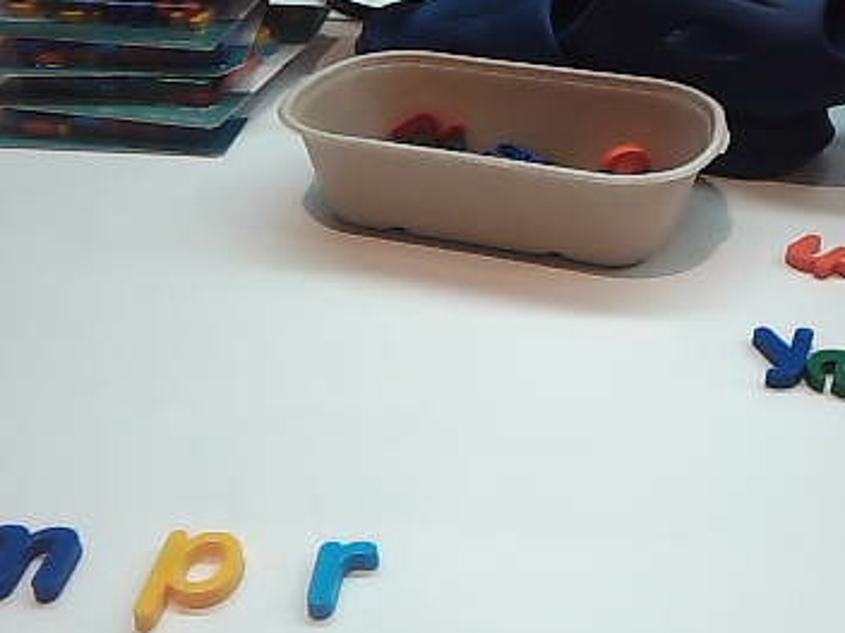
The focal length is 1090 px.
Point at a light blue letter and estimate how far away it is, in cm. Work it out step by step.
Position in the image: (339, 574)
Endpoints: (306, 603), (363, 540)
Size in the image = √((363 - 306)² + (603 - 540)²) = 85 px
Actual size ≈ 2.3 cm
Distance = focal length × actual size / size in the image = 1090 × 2.3 / 85 = 29.5 cm
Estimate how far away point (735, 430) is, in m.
0.362
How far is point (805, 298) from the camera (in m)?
0.435
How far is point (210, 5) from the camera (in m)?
0.572
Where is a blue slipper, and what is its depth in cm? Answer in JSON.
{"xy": [728, 13], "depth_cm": 49.4}
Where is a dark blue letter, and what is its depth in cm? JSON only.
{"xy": [10, 564], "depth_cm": 29.6}
